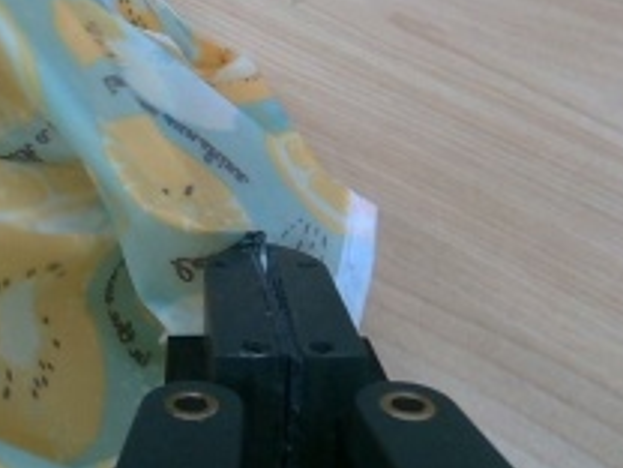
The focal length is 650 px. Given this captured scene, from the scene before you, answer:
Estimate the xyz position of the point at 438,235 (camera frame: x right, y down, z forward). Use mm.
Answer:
(36, 1, 200)

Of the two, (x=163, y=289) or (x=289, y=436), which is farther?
(x=163, y=289)

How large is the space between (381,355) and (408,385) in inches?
4.05

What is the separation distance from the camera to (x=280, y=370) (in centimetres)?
8.0

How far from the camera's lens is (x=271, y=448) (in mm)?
79

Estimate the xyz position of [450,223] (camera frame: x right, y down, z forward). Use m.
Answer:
(0.040, -0.003, 0.202)

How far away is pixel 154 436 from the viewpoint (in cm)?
6.3

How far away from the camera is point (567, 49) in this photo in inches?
9.63

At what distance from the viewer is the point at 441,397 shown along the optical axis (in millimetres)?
74

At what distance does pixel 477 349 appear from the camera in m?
0.181

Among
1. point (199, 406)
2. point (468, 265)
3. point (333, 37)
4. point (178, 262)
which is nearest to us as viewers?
point (199, 406)

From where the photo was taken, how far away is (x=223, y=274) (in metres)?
0.105

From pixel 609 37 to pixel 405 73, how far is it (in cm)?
7.4

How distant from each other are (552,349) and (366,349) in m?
0.115

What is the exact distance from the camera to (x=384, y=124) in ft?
0.725

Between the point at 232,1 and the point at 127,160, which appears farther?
the point at 232,1

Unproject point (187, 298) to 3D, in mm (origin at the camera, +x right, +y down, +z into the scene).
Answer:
(-24, 12, 124)

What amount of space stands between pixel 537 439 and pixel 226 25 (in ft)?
0.557

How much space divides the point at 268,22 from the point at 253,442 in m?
0.194

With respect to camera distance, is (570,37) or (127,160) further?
(570,37)

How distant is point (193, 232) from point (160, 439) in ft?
0.193

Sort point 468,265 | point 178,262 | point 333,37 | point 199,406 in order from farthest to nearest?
point 333,37 > point 468,265 > point 178,262 > point 199,406

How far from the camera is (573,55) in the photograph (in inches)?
9.59
